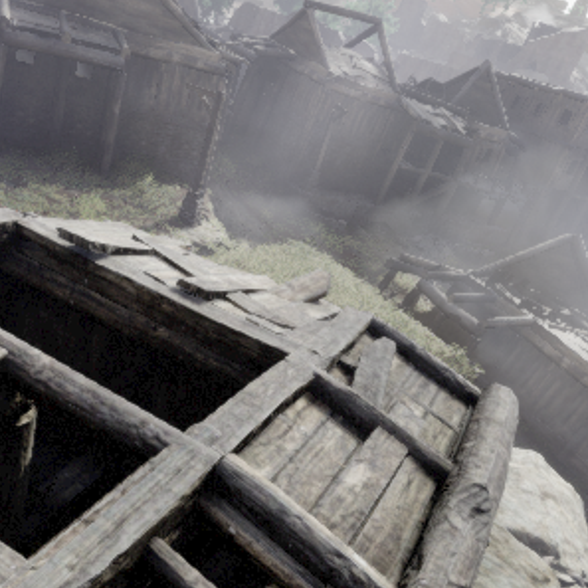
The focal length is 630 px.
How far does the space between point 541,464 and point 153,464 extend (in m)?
19.3

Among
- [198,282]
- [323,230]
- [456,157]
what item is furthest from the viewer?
[456,157]

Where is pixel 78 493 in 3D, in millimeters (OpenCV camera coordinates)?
(-2983, 2750, 8106)

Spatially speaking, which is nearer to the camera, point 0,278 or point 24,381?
point 24,381

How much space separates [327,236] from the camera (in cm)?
3659

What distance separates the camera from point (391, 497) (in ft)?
19.7

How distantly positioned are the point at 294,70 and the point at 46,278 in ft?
115

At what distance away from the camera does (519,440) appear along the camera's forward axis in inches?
999

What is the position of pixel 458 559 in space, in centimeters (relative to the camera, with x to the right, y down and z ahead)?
(131, 218, 515)

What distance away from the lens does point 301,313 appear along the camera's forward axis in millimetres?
9076

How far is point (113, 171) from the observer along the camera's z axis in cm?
2739

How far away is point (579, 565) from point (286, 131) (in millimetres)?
28967

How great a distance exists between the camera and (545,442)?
85.2ft

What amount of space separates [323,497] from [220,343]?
8.49ft

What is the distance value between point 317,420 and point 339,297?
1504 cm

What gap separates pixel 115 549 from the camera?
3834 mm

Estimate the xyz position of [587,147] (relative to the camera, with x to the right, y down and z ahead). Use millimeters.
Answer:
(19250, -9396, 48125)

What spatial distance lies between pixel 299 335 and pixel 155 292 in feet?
6.03

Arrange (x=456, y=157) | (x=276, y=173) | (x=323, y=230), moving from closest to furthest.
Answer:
(x=323, y=230) < (x=276, y=173) < (x=456, y=157)

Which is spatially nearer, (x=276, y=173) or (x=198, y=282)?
(x=198, y=282)

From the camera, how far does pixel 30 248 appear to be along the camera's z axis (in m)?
8.31

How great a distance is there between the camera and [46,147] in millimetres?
27415
